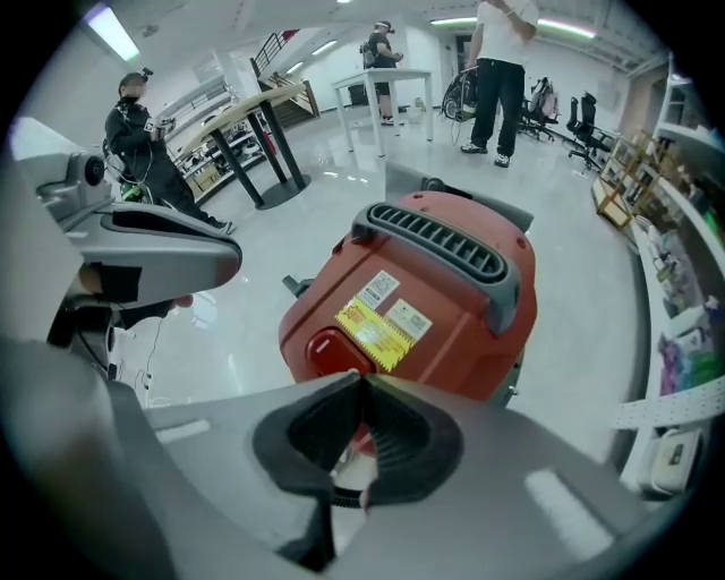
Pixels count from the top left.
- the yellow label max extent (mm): 58
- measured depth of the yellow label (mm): 122
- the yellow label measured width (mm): 25
